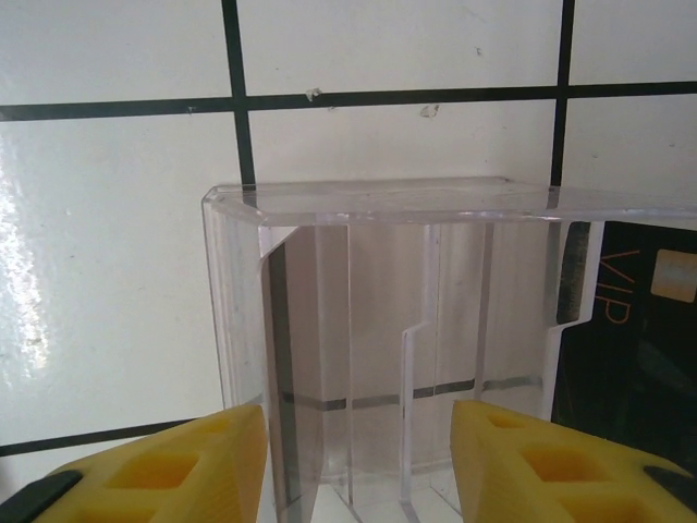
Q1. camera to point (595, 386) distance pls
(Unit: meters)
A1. approx. 0.118 m

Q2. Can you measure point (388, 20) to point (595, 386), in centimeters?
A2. approx. 11.8 cm

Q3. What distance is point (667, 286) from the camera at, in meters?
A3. approx. 0.100 m

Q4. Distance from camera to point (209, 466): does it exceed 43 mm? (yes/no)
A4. yes

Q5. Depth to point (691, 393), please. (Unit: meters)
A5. approx. 0.099 m

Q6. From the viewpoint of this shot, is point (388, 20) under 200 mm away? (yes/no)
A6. yes

